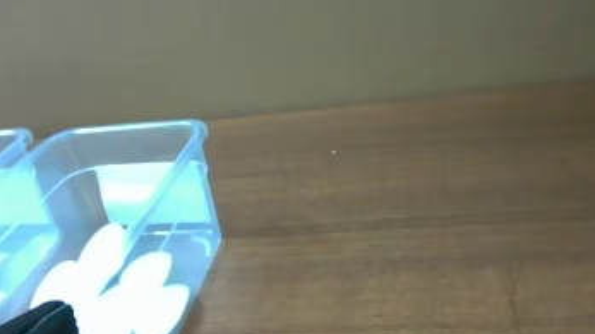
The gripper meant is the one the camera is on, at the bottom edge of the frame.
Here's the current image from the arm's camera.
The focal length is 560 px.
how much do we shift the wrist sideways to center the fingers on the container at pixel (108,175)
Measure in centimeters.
left by 19.3

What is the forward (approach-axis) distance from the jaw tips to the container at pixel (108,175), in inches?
12.2

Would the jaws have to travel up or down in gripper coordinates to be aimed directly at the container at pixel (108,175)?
down

